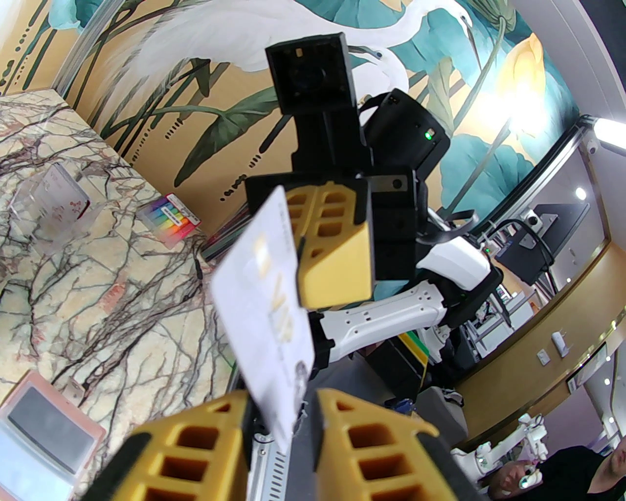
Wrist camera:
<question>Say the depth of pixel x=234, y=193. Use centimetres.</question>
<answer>approx. 70.7 cm</answer>
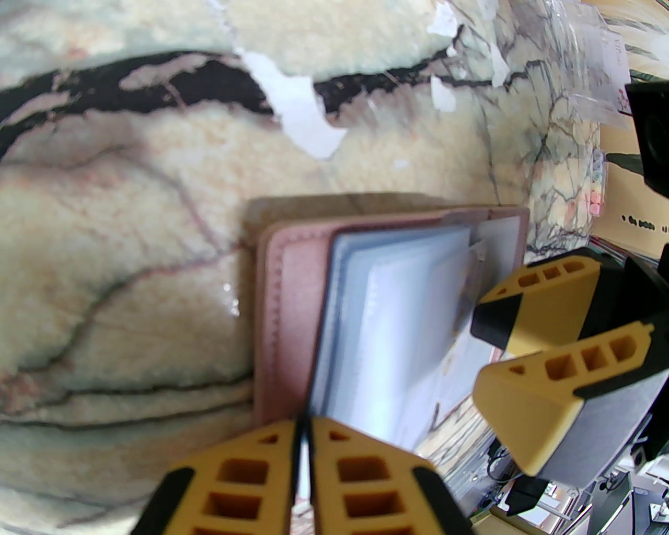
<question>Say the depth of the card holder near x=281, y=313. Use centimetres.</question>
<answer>approx. 7.4 cm</answer>
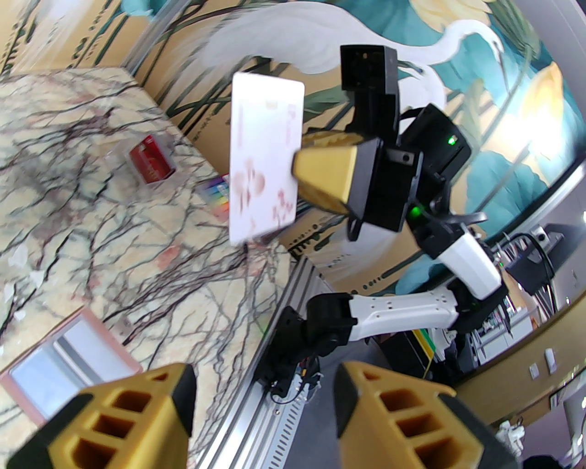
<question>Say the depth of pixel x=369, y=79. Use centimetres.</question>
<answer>approx. 20.7 cm</answer>
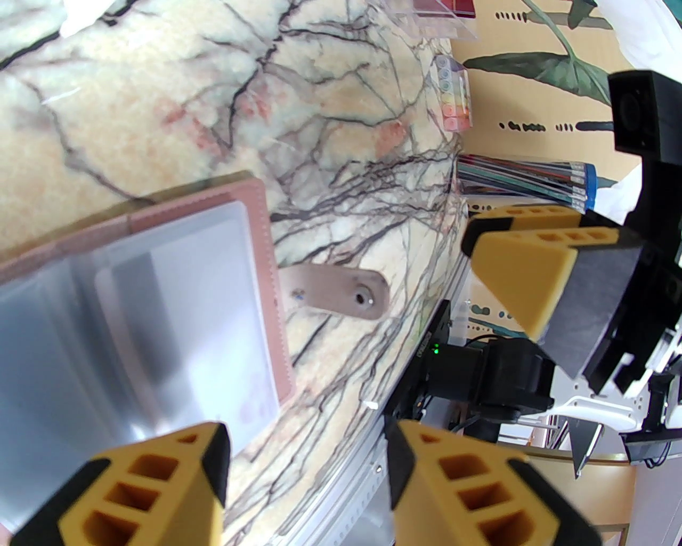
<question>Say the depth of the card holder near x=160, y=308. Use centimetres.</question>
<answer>approx. 9.4 cm</answer>
